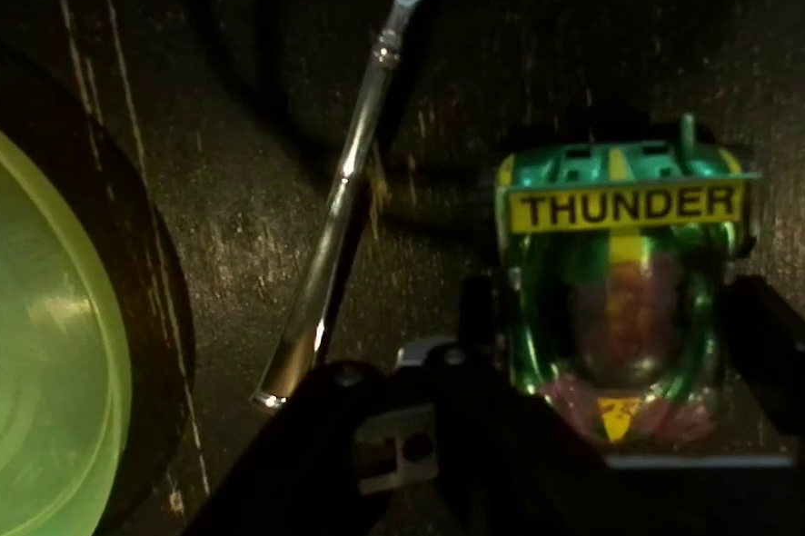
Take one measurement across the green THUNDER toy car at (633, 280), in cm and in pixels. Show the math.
True size ≈ 4.7 cm
Opposite edges: (504, 285), (723, 278)
Apparent size = √((723 − 504)² + (285 − 278)²) = 219 px
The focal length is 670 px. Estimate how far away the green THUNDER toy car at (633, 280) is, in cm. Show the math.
Distance = focal length × true size ÷ apparent size = 670 × 4.7 ÷ 219 = 14.4 cm
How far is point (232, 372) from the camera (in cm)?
20.0
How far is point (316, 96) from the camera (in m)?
0.18
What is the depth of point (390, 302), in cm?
18.9
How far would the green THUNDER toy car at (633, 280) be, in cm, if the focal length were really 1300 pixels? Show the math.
Distance = focal length × true size ÷ apparent size = 1300 × 4.7 ÷ 219 = 27.9 cm
